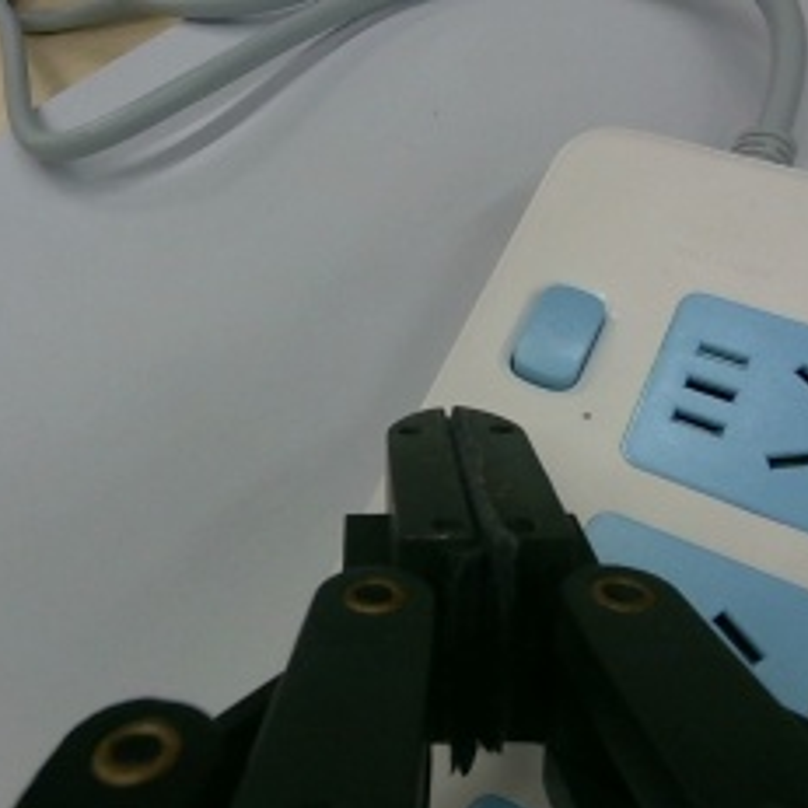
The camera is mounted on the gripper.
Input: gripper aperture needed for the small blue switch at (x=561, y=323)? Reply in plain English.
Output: Around 1 cm across.
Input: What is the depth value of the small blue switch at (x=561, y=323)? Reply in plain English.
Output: About 13 cm from the camera.
